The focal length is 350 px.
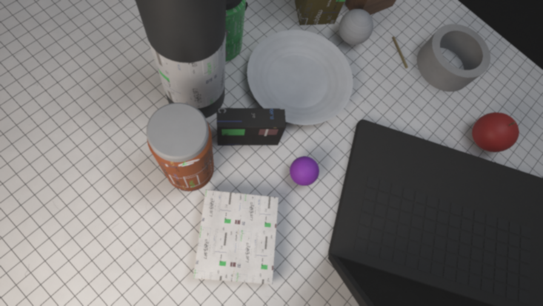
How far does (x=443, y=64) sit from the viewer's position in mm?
559

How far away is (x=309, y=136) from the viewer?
1.775 feet

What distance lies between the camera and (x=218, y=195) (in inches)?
18.21

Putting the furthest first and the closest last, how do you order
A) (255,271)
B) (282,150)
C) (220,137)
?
(282,150)
(220,137)
(255,271)

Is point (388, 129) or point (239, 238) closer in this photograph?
point (239, 238)

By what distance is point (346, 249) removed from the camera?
482 millimetres

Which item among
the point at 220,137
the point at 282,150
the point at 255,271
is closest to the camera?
the point at 255,271

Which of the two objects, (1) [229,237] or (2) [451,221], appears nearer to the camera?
(1) [229,237]

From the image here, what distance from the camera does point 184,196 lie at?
48.7cm

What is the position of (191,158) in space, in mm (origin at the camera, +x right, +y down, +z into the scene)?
(-83, 5, 359)

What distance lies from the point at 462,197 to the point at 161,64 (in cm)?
47.1

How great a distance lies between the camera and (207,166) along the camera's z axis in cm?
42.0

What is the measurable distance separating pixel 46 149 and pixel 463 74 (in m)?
0.638

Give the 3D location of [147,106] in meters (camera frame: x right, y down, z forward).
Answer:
(-0.186, -0.070, 0.521)

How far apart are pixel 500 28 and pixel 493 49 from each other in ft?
4.496

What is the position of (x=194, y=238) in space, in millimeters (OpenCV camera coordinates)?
(-105, 116, 471)

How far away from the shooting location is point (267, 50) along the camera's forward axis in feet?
1.844

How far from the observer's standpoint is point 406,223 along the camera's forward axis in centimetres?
50.4

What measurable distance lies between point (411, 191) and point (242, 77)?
0.315 metres

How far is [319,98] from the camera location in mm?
560

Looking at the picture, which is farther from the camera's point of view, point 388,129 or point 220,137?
point 388,129

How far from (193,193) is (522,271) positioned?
489mm

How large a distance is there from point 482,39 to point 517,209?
28.4 cm
